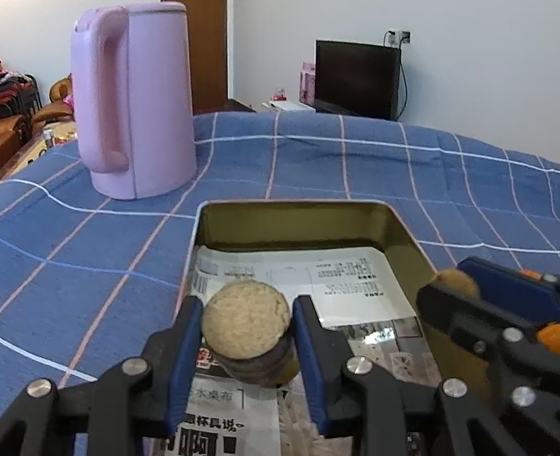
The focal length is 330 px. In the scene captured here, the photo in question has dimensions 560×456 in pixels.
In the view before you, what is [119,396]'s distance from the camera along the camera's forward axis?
61 mm

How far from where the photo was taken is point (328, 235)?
26.3 centimetres

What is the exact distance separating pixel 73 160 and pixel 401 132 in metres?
0.445

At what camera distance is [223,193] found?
1.136ft

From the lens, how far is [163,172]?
0.336 metres

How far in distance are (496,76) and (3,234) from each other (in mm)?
1572

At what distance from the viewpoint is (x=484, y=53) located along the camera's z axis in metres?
1.048

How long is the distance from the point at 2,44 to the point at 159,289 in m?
4.466

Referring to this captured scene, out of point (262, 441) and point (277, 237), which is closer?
point (262, 441)

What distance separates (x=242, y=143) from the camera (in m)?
0.421

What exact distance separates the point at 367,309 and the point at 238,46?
4.158 m

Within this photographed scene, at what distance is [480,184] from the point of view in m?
0.387

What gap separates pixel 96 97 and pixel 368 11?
6.407 ft

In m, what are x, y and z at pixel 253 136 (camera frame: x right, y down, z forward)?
(-0.034, -0.122, 0.421)

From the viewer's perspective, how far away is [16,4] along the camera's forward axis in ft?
7.134

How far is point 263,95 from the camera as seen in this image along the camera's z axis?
3.232 metres

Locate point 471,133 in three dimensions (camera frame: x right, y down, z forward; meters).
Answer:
(0.885, -0.417, 1.246)

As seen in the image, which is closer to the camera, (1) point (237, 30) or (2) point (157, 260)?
(2) point (157, 260)

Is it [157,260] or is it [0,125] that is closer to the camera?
[157,260]

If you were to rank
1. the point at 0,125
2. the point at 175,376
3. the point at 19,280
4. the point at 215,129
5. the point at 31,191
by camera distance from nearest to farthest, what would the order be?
the point at 175,376 → the point at 19,280 → the point at 31,191 → the point at 215,129 → the point at 0,125

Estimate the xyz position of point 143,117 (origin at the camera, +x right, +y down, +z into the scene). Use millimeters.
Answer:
(-137, -112, 293)

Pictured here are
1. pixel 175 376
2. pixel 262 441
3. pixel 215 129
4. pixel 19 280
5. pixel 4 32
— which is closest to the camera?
pixel 175 376

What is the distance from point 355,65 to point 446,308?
1.853 metres
